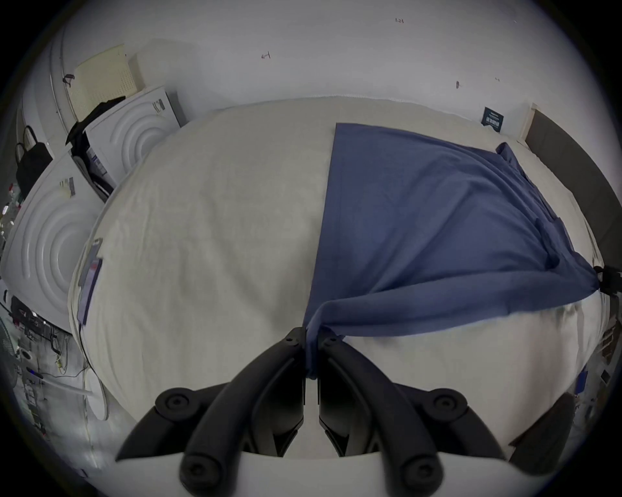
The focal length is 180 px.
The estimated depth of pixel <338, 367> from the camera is 6.7 cm.
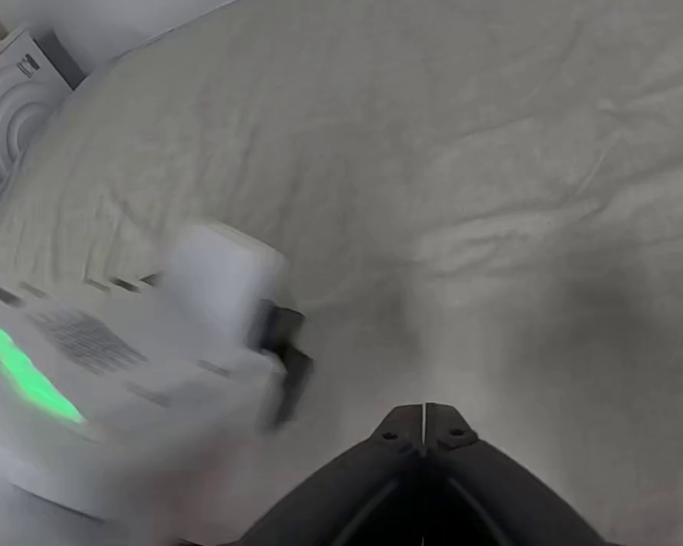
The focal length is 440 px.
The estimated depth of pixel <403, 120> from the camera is 41.9 cm.
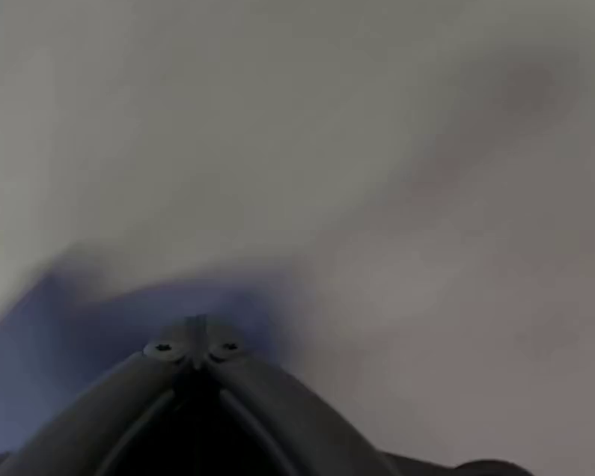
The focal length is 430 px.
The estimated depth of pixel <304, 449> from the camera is 6.8 cm.
